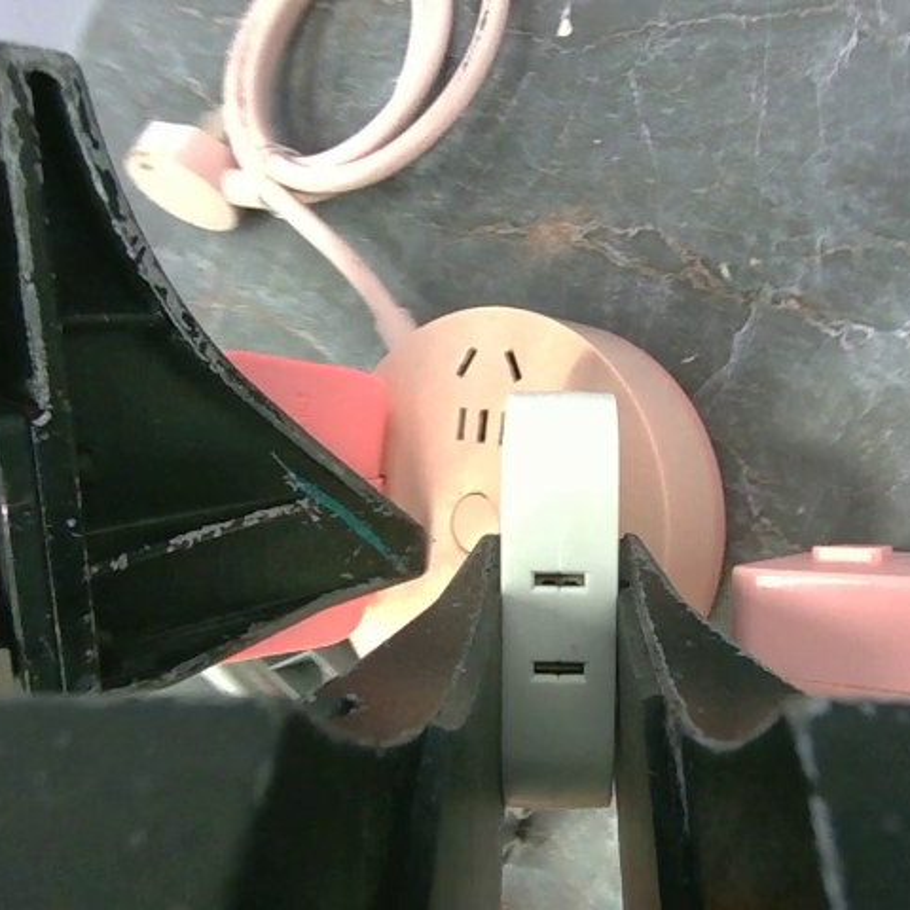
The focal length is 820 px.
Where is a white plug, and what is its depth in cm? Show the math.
Location: (558, 465)
Edge pixels: (559, 393), (559, 806)
Span in the image = 806 - 393 = 413 px
Actual span ~ 6.0 cm
Depth = focal length * actual span / span in the image = 820 * 6.0 / 413 = 11.9 cm
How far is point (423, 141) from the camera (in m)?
0.23
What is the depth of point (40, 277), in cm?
11.6
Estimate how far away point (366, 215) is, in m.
0.25
